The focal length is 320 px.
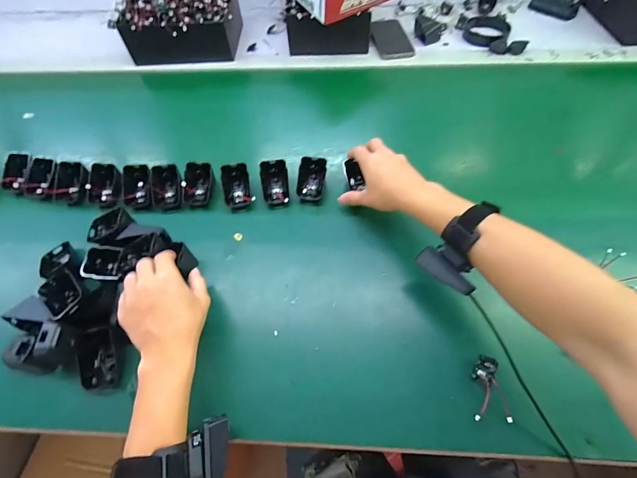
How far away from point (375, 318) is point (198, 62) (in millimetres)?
673

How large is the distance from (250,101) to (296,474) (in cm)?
88.1

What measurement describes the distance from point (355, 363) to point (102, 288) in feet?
1.114

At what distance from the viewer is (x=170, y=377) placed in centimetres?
31.3

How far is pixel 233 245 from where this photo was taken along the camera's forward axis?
0.480 metres

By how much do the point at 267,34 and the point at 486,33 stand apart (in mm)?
506

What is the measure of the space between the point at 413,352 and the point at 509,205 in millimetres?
890

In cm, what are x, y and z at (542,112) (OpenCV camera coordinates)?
(61.6, -34.9, 88.6)

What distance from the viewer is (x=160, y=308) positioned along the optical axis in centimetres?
33.2

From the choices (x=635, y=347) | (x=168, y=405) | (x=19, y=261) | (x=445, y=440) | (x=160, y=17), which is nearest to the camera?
(x=635, y=347)

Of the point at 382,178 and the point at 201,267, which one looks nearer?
the point at 382,178

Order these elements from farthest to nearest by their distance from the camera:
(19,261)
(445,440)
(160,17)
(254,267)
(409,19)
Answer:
(409,19) > (160,17) > (19,261) > (254,267) > (445,440)

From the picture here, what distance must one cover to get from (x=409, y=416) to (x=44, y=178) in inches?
26.29

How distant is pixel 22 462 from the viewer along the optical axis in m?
0.622

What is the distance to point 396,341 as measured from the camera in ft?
1.308

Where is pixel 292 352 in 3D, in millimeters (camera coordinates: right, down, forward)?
(-32, 141, 399)

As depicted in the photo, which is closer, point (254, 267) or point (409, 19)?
point (254, 267)

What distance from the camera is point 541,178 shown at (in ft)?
3.264

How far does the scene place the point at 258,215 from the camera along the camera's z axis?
513 millimetres

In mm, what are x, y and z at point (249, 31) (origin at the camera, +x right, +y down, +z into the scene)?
(-172, -519, 804)

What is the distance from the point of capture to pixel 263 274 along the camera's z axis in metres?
0.452

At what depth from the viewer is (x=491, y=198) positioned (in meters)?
1.097

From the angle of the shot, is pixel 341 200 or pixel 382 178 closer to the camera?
pixel 382 178
